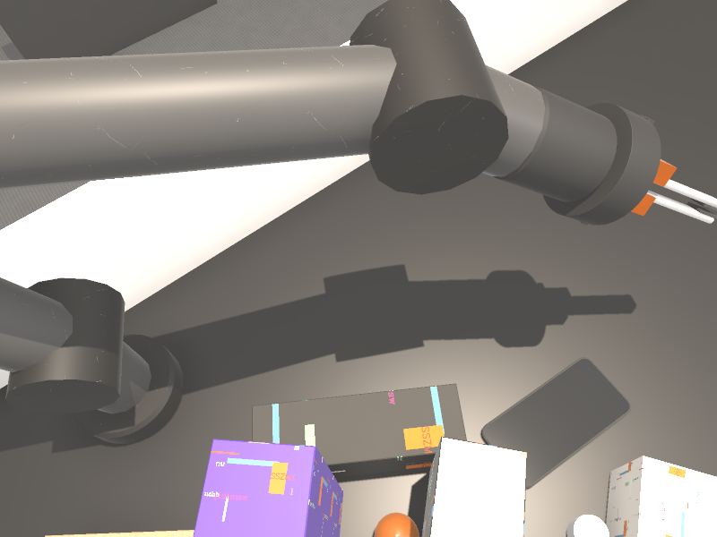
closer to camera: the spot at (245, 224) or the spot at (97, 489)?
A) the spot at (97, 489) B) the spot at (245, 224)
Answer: A) the spot at (97, 489)
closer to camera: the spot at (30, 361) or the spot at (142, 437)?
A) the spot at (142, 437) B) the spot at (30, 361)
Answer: B) the spot at (30, 361)
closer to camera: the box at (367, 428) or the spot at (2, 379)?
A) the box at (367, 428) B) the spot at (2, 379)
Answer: A) the box at (367, 428)
